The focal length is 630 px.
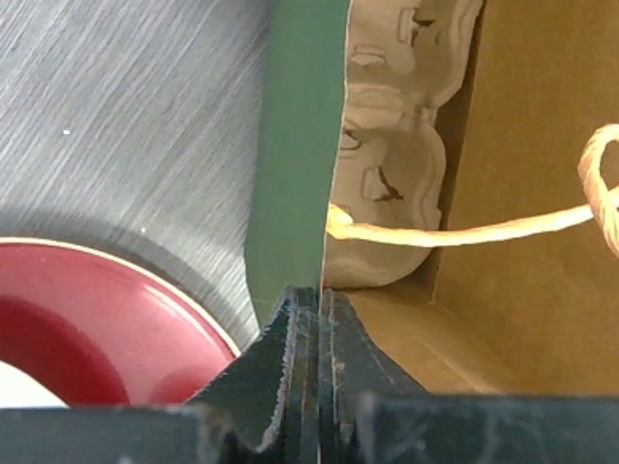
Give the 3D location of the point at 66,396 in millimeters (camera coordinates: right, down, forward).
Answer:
(-153, 103, 398)

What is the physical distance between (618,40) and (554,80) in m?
0.04

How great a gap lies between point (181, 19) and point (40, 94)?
9.2 cm

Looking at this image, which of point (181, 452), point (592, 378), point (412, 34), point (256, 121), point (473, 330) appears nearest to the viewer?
point (181, 452)

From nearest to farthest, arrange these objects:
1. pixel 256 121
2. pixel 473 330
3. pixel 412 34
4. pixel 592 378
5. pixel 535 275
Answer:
pixel 592 378 → pixel 535 275 → pixel 473 330 → pixel 412 34 → pixel 256 121

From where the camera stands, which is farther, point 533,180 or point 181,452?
point 533,180

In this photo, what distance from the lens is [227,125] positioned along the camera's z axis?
14.98 inches

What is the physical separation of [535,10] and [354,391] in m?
0.23

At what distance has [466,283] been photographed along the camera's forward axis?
0.964 feet

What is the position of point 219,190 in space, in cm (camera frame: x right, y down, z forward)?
(-5.5, -2.6, 38.9)

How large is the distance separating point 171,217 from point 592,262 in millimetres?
257

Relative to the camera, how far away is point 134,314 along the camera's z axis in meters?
0.39

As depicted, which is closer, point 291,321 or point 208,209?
point 291,321

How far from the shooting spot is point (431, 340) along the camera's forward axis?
270mm

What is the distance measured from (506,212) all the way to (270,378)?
7.77 inches

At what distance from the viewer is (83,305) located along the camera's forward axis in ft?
1.27

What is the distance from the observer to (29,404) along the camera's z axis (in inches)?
14.15

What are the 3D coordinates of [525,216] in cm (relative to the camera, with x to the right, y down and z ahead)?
(8.7, -0.6, 24.8)

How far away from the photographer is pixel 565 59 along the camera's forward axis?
235 millimetres

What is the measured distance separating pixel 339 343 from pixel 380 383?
0.060 ft

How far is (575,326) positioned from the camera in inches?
8.45

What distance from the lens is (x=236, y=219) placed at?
394mm
